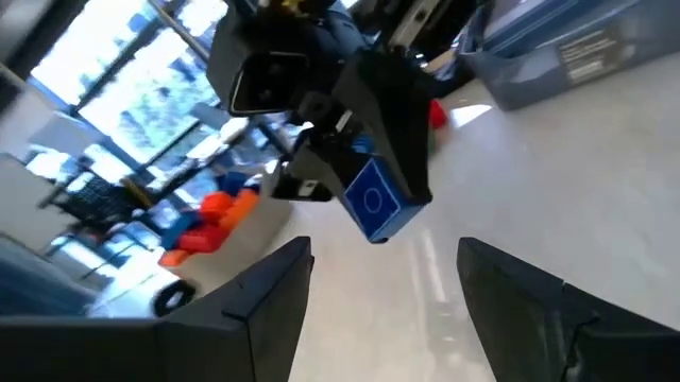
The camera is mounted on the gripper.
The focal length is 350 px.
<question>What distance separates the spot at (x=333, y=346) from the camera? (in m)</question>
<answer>Maybe 0.292 m.</answer>
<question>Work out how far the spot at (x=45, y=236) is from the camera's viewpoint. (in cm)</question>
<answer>335.3 cm, roughly.</answer>
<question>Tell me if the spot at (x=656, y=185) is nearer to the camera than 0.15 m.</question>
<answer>no</answer>
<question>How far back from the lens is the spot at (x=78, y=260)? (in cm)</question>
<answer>About 358.8 cm.</answer>
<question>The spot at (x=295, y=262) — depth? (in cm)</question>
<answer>8.6 cm from the camera.</answer>
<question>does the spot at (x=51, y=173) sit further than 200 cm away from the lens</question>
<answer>yes</answer>
